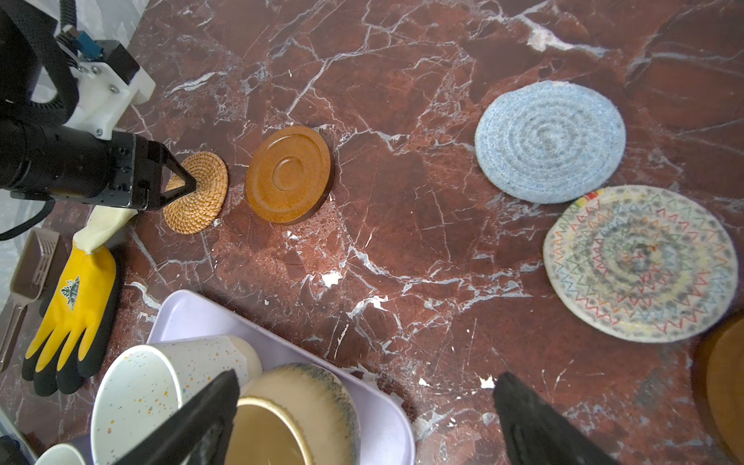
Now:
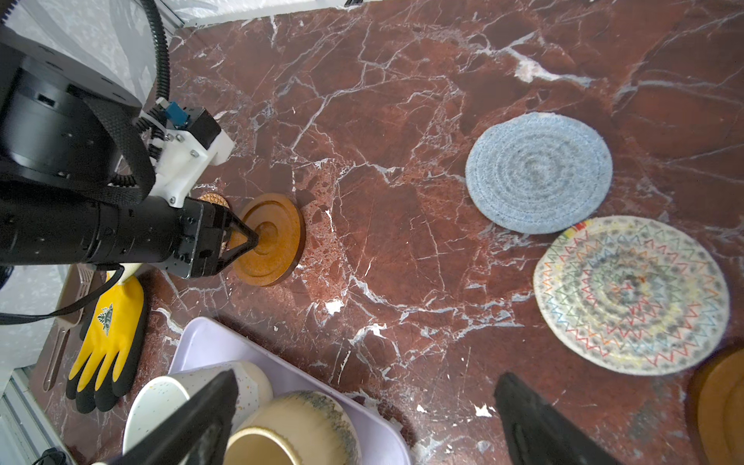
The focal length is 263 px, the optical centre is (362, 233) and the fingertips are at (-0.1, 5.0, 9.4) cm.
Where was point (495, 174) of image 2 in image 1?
[506, 142]
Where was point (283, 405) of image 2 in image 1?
[279, 375]
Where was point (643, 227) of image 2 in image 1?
[655, 196]
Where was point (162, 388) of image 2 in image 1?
[139, 360]
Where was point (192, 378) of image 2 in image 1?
[174, 348]
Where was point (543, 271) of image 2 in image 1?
[553, 240]
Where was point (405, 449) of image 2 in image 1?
[407, 423]
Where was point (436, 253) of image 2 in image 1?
[442, 223]
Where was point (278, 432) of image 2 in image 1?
[275, 402]
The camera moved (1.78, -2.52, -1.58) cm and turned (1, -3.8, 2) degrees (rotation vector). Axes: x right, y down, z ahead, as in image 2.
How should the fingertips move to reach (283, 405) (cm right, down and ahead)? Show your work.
Match in image 1: (279, 375)
Lens distortion: small, but non-square pixels can throw off triangulation
Depth ~ 20.3 cm
Right of the camera ~ -6.0 cm
Down from the camera ~ 12.4 cm
From the fingertips = (right, down, depth) - fingertips = (-6.0, 12.4, 20.3) - (-0.1, 5.0, 9.4) = (-5.9, 7.4, 10.9) cm
Would the fingertips close on that exact spot? no
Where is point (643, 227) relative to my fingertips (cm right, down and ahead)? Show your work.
Match in image 1: (655, 196)
Lens distortion: small
With the camera's turn undone = (655, 196) rotated by (-1, 3.8, -2) degrees = (695, 187)
Disparity in x = 695 - 643 = 52 px
Pixels from centre = 695 - 362 = 333 px
Depth = (focal length * move right - pixels from centre * move ahead) / disparity = (263 * 1.78 - 333 * (-1.58)) / 52 = (468.14 - (-526.14)) / 52 = 994.28 / 52 = 19.1 cm
Right of the camera = (x - centre x) * depth / focal length = (643 - 362) * 19.1 / 263 = 20.4 cm
Down from the camera = (y - centre y) * depth / focal length = (227 - 233) * 19.1 / 263 = -0.4 cm
From the fingertips = (right, down, depth) - fingertips = (20.4, -0.4, 19.1) - (-0.1, 5.0, 9.4) = (20.5, -5.4, 9.7) cm
Would the fingertips close on that exact spot? no
